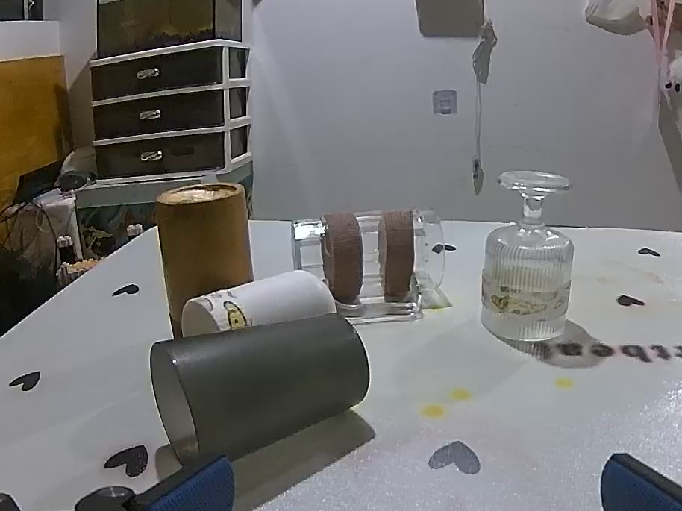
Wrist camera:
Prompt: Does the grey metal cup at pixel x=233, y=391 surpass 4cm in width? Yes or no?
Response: Yes

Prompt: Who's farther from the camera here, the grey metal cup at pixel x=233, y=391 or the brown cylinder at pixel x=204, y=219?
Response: The brown cylinder

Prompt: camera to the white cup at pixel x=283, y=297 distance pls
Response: 37cm

